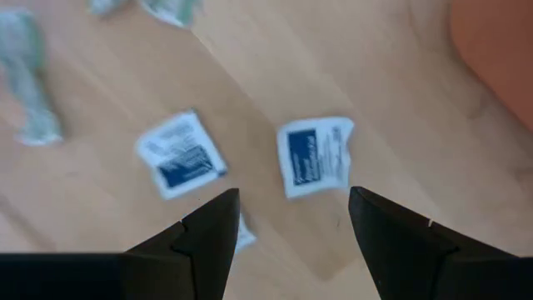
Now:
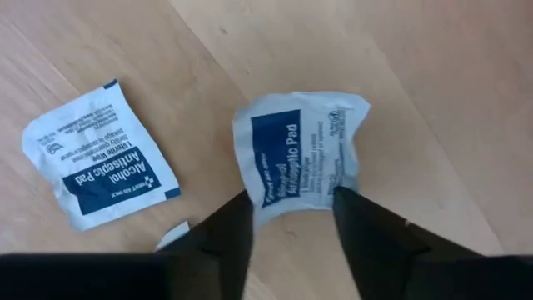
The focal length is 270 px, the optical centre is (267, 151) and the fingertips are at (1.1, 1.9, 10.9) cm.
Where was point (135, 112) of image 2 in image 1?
[203, 126]
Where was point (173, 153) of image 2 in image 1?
[222, 148]
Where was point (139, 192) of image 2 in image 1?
[201, 173]
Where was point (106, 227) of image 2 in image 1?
[180, 197]
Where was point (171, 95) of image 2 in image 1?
[221, 115]
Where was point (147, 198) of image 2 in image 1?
[206, 177]
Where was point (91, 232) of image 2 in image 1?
[171, 200]
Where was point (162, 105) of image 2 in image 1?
[216, 121]
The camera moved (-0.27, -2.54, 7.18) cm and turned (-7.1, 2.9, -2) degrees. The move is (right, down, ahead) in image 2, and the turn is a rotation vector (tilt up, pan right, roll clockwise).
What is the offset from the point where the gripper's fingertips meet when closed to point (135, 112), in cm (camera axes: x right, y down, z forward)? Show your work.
Match in image 1: (203, 126)
Lens distortion: small
Without the rotation = (203, 126) rotated by (7.1, -2.9, 2) degrees = (188, 89)
Parallax in x = 188 − 135 = 53 px
Pixels from centre = 188 − 267 = -79 px
Depth = (focal length × move right − pixels from centre × move ahead) / parallax = (270 × (-0.27) − (-79) × 7.18) / 53 = (-72.9 − (-567.22)) / 53 = 494.32 / 53 = 9.3 cm
Right of the camera = (x − centre x) × depth / focal length = (135 − 267) × 9.3 / 270 = -4.5 cm
Down from the camera = (y − centre y) × depth / focal length = (112 − 151) × 9.3 / 270 = -1.3 cm
Offset = (right, down, depth) − fingertips = (-4.5, -1.3, 9.3) − (1.1, 1.9, 10.9) = (-5.6, -3.2, -1.6) cm
Between the fingers? no
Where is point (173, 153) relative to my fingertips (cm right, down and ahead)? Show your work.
Match in image 1: (222, 148)
Lens distortion: small
Without the rotation = (222, 148) rotated by (7.1, -2.9, 2) degrees = (208, 112)
Parallax in y = 112 − 153 = -41 px
Pixels from centre = 112 − 151 = -39 px
Depth = (focal length × move down − pixels from centre × move ahead) / parallax = (270 × (-2.54) − (-39) × 7.18) / (-41) = (-685.8 − (-280.02)) / (-41) = -405.78 / (-41) = 9.9 cm
Right of the camera = (x − centre x) × depth / focal length = (173 − 267) × 9.9 / 270 = -3.4 cm
Down from the camera = (y − centre y) × depth / focal length = (153 − 151) × 9.9 / 270 = 0.1 cm
Offset = (right, down, depth) − fingertips = (-3.4, 0.1, 9.9) − (1.1, 1.9, 10.9) = (-4.5, -1.8, -1.0) cm
Between the fingers? no
